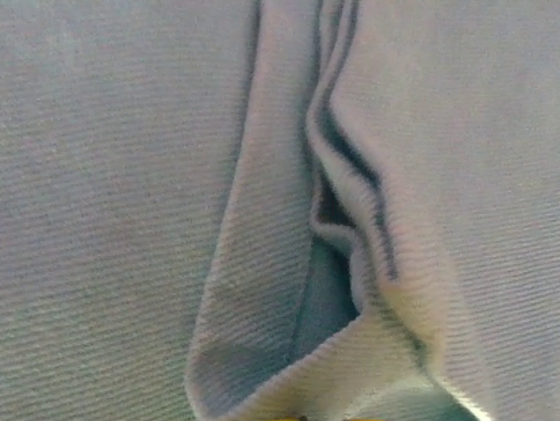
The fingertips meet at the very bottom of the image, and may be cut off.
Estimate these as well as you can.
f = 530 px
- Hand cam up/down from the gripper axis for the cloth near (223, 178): Up.
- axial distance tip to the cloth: 3 centimeters.
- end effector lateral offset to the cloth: 2 centimeters to the left.
